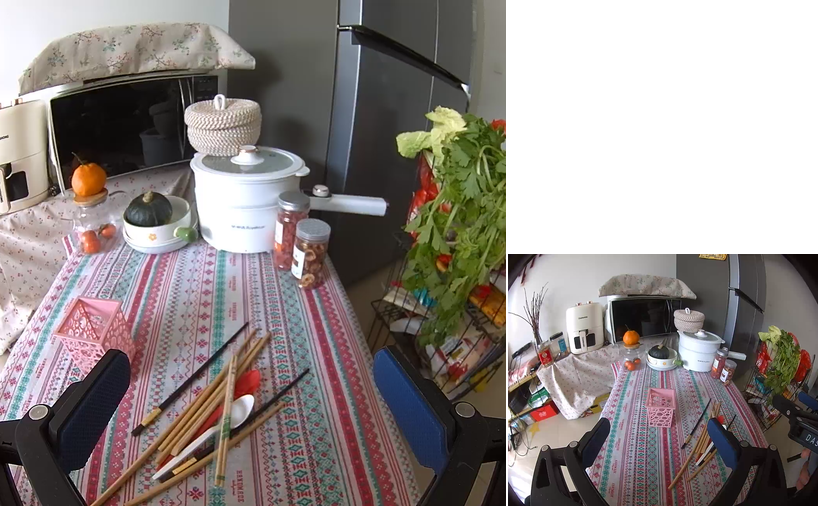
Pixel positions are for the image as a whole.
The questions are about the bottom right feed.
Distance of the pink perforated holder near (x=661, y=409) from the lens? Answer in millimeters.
306 millimeters.
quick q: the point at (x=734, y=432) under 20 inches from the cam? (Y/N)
Y
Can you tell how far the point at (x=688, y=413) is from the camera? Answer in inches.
That's 15.9 inches.
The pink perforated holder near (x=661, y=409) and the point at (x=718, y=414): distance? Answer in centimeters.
Approximately 23.7 centimeters.
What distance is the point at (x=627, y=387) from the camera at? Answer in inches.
I'd say 19.8 inches.
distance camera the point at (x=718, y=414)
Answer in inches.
Somewhere near 15.4 inches.
